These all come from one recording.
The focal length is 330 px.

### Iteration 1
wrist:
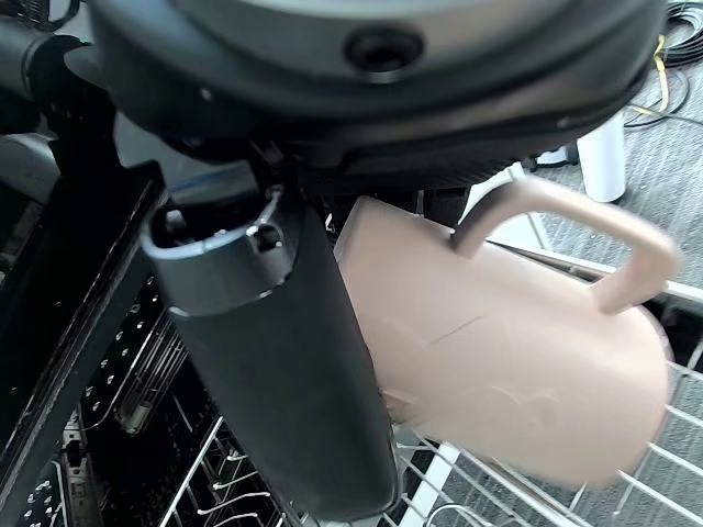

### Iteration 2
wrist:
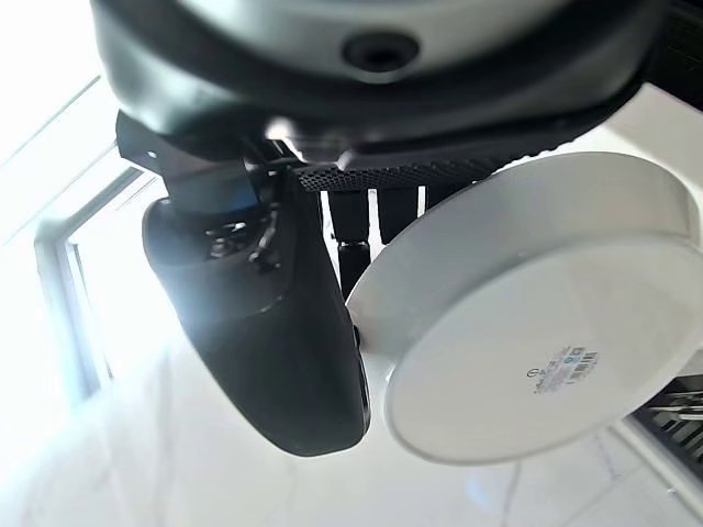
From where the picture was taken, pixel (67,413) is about 885 mm away.
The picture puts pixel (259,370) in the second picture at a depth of 64 mm.
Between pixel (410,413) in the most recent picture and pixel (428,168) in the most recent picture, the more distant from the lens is pixel (410,413) in the most recent picture.
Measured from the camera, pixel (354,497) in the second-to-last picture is 78 mm away.
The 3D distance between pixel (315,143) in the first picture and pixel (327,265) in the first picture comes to 22 mm.
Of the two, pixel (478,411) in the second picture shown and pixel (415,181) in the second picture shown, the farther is pixel (478,411) in the second picture shown.
